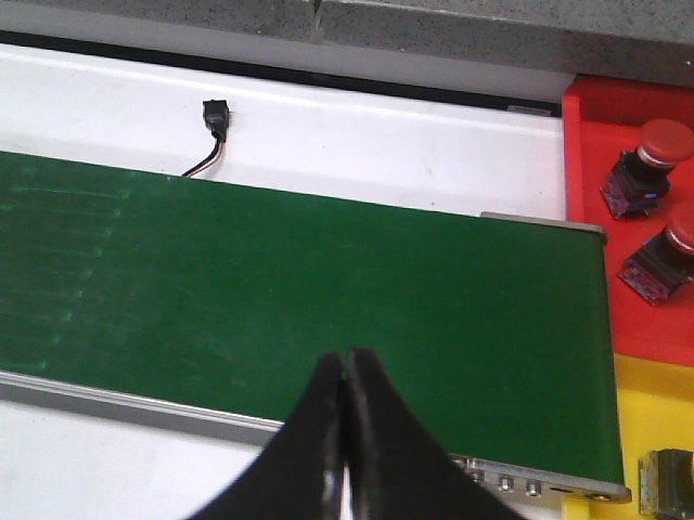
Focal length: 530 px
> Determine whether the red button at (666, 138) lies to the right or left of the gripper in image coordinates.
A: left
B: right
B: right
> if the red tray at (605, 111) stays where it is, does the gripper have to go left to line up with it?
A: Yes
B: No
B: No
